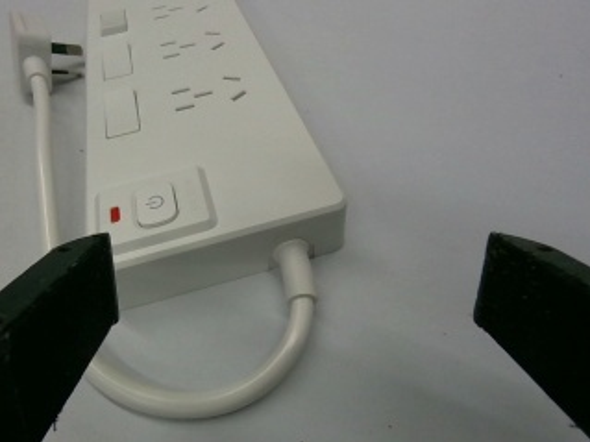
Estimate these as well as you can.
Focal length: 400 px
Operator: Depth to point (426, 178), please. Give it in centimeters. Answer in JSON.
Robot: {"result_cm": 17}
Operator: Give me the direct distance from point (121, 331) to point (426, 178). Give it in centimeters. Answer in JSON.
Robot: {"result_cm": 13}
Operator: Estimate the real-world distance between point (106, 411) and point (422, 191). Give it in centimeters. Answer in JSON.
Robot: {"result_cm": 14}
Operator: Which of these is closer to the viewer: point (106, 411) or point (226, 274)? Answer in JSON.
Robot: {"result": "point (106, 411)"}
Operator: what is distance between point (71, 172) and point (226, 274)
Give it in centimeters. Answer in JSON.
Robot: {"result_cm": 10}
